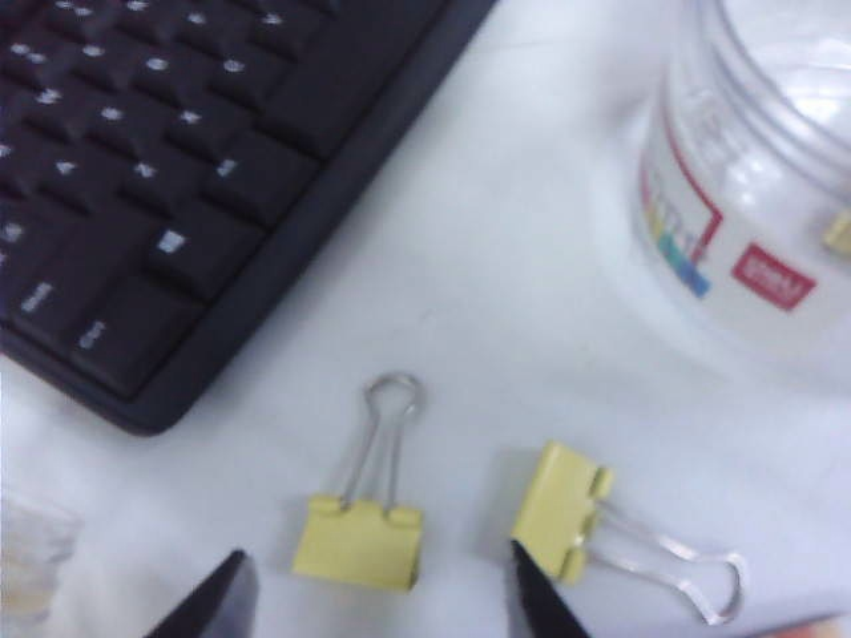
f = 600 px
Input: Horizontally, relative to the yellow clip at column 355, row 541, is the keyboard at column 190, row 142 left or right in the picture? Return JSON.
Output: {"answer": "left"}
Input: Up or down: which image direction moves the gripper away from the keyboard at column 190, row 142? Return JSON.
Output: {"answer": "down"}
Input: From the yellow clip, which vertical direction in the image leads to the keyboard at column 190, row 142? Say up or down. Return JSON.
Output: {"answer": "up"}
Input: Moving the gripper 4.2 cm ahead, are its fingertips left short of the yellow clip? Return JSON.
Output: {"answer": false}
